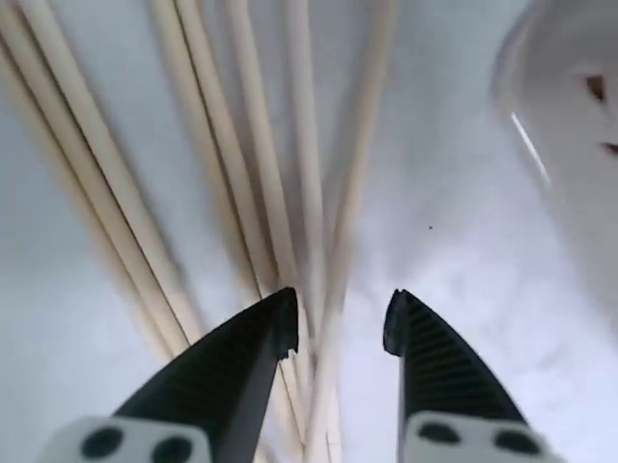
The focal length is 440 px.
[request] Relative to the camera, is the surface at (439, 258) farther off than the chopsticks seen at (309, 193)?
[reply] yes
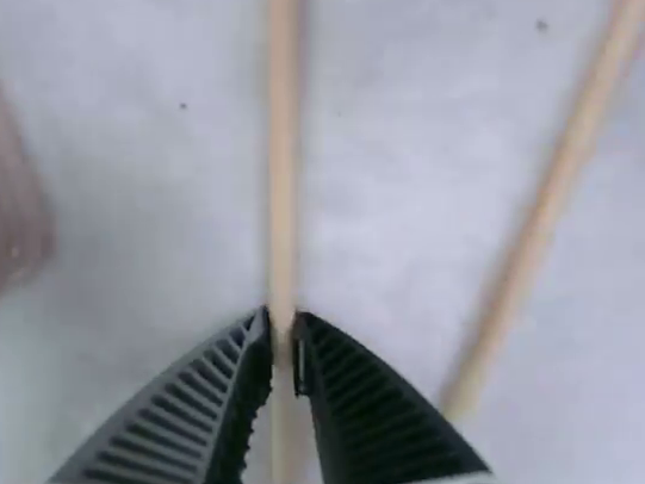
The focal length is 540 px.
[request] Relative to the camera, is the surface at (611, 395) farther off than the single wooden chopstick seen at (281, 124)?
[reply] yes
